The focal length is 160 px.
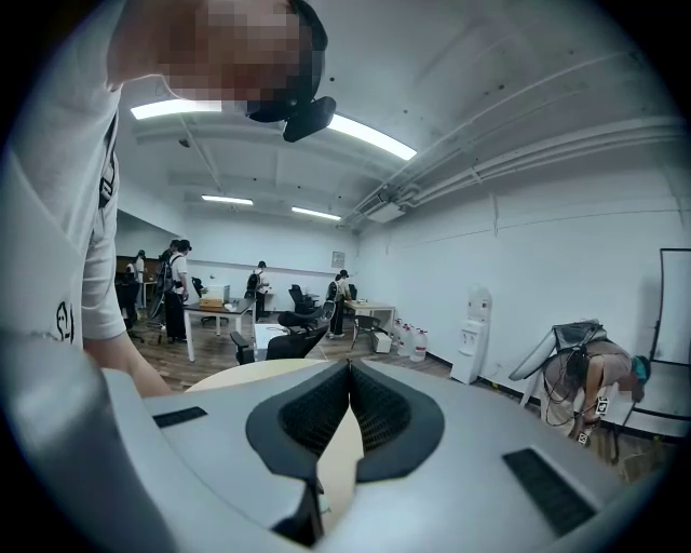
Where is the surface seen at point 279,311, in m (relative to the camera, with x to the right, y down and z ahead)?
(-2.250, 1.043, 4.939)

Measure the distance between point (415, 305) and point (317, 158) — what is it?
3.315 metres

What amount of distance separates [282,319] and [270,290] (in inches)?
168.18

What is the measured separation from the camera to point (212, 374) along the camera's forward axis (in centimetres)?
151.5

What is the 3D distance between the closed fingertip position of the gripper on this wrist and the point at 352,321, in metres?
4.999

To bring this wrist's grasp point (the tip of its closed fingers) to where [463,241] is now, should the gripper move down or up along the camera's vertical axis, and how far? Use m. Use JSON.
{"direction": "up", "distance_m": 0.666}

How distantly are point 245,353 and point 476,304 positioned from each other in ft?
9.032

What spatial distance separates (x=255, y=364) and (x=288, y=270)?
4.454m

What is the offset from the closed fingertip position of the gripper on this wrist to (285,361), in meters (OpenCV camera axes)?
(-0.396, 0.467, 0.823)

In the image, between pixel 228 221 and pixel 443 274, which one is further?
pixel 228 221

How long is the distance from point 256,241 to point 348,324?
12.303 feet

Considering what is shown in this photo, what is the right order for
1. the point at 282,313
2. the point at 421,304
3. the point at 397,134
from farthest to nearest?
the point at 421,304 > the point at 397,134 > the point at 282,313

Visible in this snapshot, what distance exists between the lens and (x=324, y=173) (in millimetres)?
3172

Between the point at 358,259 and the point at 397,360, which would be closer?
the point at 397,360

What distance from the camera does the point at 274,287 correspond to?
15.930ft

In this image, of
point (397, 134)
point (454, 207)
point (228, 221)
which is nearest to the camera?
point (397, 134)

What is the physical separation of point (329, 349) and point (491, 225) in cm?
339.7

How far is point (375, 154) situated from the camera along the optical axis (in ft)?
8.252

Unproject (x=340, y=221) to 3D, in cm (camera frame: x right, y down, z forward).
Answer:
(-28.3, -186.3, 514.3)

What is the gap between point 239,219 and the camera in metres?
4.274

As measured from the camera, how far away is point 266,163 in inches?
108.93

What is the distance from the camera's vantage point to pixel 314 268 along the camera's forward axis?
5316 millimetres

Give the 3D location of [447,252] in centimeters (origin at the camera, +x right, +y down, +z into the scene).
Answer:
(171.7, -47.1, 258.8)

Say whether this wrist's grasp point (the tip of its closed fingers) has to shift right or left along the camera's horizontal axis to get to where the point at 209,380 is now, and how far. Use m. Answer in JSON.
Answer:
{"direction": "left", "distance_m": 0.674}

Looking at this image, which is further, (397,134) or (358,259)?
(358,259)

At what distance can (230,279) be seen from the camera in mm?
4295

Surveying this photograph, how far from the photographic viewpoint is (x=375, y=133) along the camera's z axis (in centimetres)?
141.2
